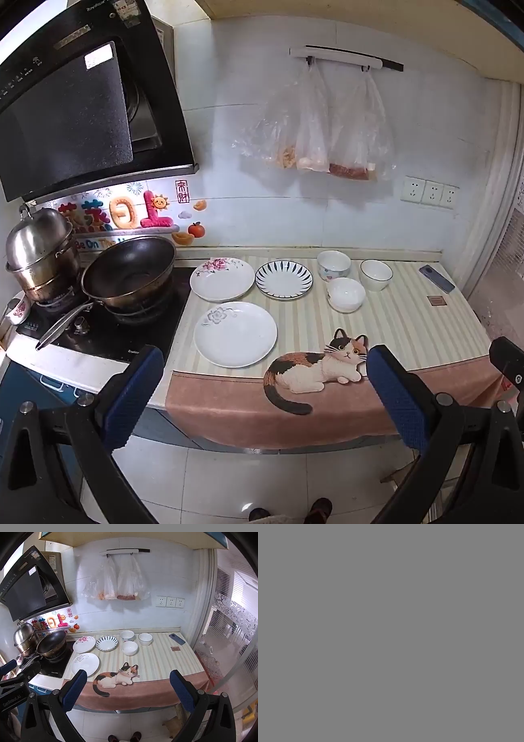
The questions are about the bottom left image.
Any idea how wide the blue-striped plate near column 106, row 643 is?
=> 18.1 cm
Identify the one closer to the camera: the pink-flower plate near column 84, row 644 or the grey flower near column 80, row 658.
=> the grey flower
